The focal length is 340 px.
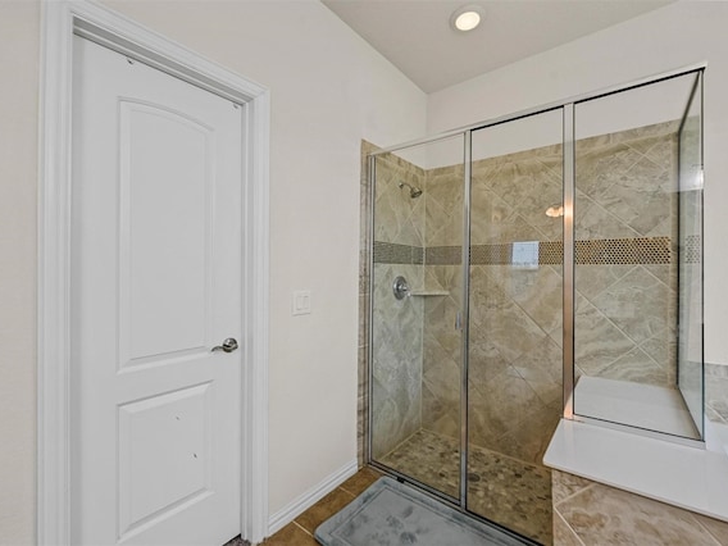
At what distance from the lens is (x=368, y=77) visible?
85.9 inches

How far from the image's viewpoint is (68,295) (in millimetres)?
1049

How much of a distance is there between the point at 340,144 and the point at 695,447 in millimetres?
2043

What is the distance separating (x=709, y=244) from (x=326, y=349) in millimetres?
2011

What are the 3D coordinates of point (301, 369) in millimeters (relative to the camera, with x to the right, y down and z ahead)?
(-314, 493, 1763)

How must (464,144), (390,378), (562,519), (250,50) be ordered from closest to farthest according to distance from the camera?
1. (562,519)
2. (250,50)
3. (464,144)
4. (390,378)

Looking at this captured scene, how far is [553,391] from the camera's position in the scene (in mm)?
1961

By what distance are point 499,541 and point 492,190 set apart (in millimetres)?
1782

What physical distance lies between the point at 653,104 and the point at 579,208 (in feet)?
2.61

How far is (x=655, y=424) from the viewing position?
1.32m

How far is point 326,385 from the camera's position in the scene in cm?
190

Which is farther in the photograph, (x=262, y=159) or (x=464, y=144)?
(x=464, y=144)

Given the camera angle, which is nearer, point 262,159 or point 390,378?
point 262,159

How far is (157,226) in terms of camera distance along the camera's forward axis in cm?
130

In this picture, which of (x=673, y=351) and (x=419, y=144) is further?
(x=419, y=144)

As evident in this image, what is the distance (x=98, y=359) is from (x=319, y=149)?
4.36 ft

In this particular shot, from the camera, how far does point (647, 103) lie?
1.76 metres

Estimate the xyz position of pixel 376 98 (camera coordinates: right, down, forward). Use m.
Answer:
(0.08, -1.14, 2.24)

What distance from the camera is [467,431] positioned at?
1978 millimetres

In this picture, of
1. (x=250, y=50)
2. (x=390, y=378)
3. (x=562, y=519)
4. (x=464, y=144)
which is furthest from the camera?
(x=390, y=378)

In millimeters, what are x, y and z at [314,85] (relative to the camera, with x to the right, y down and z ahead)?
(-255, -982, 1808)

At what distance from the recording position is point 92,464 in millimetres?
1168

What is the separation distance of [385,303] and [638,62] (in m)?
2.00
